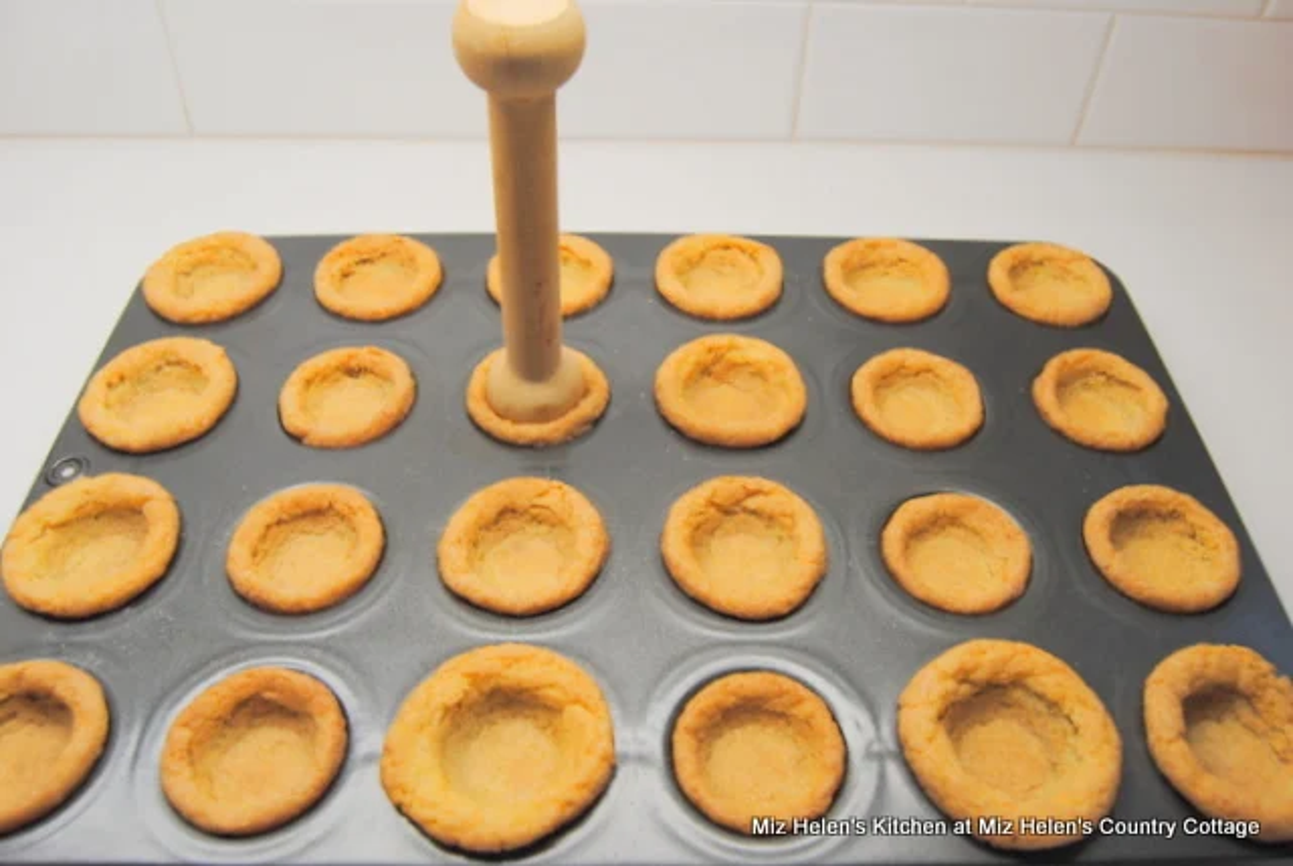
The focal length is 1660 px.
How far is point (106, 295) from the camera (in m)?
0.540
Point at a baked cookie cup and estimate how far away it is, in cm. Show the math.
Position in the image: (500, 749)
Edge pixels: (386, 792), (607, 707)
Span in pixels = √((607 − 386)² + (792 − 707)²) = 237 px
Actual span ≈ 5.6 cm
Distance from the camera = focal length × actual span ÷ span in pixels = 1660 × 5.6 ÷ 237 = 39.2 cm
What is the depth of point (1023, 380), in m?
0.475
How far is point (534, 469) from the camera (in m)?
0.444
